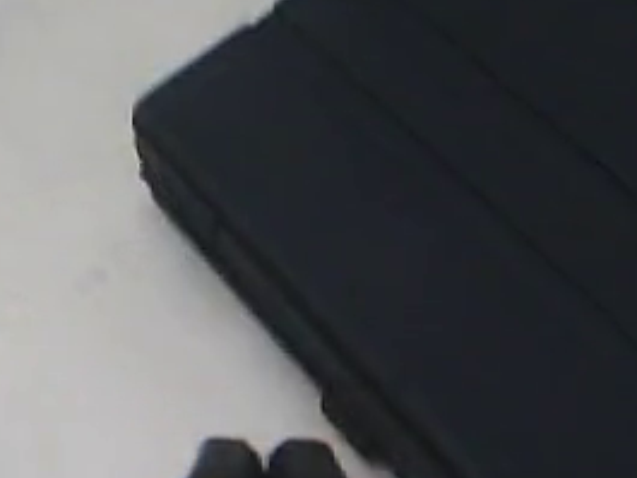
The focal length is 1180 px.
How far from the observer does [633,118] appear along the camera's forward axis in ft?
1.405

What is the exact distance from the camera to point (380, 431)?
39.6cm

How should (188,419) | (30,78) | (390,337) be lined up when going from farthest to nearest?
(30,78)
(188,419)
(390,337)

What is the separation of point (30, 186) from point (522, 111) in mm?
203

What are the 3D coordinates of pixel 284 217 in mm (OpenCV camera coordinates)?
(-12, -7, 409)

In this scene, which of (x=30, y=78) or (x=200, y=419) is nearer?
(x=200, y=419)

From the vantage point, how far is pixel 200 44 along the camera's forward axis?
1.739 ft

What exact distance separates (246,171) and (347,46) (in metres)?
0.067

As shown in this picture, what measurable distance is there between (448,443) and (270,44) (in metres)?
0.167

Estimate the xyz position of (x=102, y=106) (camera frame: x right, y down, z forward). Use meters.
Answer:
(-0.094, -0.058, 0.511)

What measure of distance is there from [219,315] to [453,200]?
10.5cm

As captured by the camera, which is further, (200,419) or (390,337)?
(200,419)

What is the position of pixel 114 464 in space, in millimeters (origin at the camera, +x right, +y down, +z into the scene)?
(-74, 82, 424)

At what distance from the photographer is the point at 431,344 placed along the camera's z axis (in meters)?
0.385

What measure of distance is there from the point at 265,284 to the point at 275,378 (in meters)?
0.049

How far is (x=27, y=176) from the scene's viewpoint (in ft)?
1.611

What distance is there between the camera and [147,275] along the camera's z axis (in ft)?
1.531

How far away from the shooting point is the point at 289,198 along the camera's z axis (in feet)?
1.353

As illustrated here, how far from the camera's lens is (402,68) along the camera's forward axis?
442mm

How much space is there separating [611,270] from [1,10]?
306mm

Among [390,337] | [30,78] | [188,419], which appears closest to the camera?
[390,337]

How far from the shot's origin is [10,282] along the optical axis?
1.521 ft
